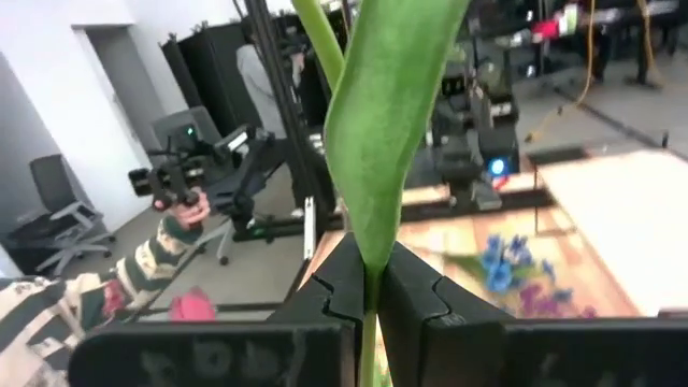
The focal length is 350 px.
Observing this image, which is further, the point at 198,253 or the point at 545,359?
the point at 198,253

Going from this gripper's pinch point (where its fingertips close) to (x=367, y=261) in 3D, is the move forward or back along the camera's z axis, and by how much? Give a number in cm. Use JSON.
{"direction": "back", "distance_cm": 2.3}

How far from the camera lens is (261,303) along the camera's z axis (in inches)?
81.20

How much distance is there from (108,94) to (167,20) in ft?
3.357

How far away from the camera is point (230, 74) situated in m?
3.660

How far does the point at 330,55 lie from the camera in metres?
0.092

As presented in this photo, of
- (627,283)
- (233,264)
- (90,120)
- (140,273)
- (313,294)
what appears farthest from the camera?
(90,120)

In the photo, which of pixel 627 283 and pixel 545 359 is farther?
pixel 627 283

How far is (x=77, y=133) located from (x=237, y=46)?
178.7 cm

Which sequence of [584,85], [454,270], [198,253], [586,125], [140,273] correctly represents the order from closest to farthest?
[454,270] < [140,273] < [198,253] < [586,125] < [584,85]

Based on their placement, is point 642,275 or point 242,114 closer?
point 642,275

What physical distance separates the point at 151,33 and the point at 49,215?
2234 millimetres

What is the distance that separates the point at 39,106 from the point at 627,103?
18.311ft

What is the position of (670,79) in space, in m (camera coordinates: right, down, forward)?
(3.488, -1.183, 3.684)

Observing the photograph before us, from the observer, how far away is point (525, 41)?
145.27 inches

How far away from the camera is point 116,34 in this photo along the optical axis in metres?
3.903

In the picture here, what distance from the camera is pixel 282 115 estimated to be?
2.669 feet

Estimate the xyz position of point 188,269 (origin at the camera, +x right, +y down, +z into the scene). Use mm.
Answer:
(-1178, 604, 2671)

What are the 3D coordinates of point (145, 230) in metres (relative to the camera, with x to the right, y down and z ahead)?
(-1.944, 0.397, 3.439)

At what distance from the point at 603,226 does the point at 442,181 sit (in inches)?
14.73

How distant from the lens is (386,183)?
7.8 cm

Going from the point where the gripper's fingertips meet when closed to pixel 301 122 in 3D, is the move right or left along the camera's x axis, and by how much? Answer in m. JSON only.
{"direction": "left", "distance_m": 0.107}

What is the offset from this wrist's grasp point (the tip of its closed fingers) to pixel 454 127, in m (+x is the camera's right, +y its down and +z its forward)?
(0.175, -0.123, 0.470)

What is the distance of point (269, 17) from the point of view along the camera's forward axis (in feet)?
2.424

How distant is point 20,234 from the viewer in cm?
279.4

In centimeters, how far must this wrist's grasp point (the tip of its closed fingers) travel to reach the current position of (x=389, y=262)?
2.6

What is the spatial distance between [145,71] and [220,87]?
3.762 feet
